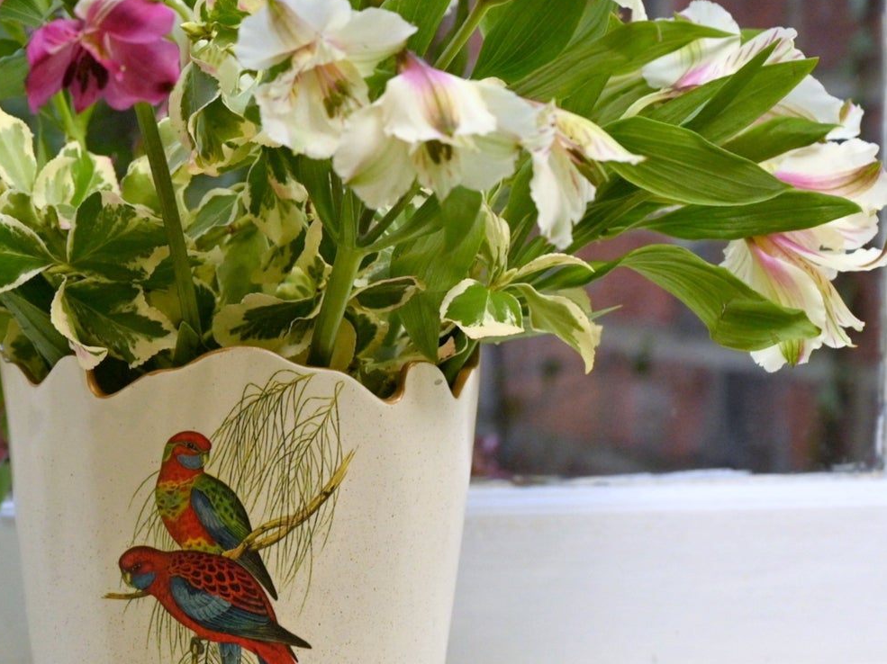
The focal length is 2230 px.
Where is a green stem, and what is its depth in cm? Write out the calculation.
Pixel: (170, 216)
Edge pixels: (144, 104), (196, 333)
Span in pixels = sqrt((196 - 144)**2 + (333 - 104)**2) = 235 px
Real span ~ 7.9 cm
Depth = focal length * real span / span in pixels = 2230 * 7.9 / 235 = 75.0 cm
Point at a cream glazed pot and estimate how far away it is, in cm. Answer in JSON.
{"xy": [209, 577], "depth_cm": 75.2}
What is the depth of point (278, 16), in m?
0.67
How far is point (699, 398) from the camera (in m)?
0.99
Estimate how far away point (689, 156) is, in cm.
71.6
